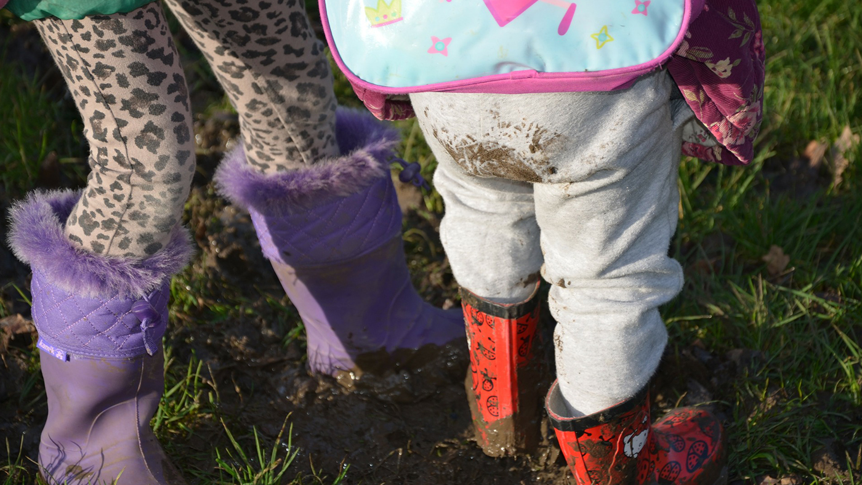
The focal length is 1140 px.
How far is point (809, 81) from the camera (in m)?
2.071
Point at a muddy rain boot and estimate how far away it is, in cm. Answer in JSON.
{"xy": [342, 250], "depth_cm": 152.6}
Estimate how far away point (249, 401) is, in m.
1.659
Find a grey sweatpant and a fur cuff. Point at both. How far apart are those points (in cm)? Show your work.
Grey sweatpant: at (568, 219), depth ≈ 122.2 cm
Fur cuff: at (83, 263), depth ≈ 131.1 cm
Gap across the image ≈ 55.1 cm
Depth gap = 131.1 - 122.2 = 8.9 cm
Straight-line distance = √(gap across the image² + depth gap²) = √(55.1² + 8.9²) = 55.8 cm
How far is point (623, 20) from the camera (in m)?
1.074
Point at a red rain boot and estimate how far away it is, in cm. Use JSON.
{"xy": [502, 373], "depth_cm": 146.5}
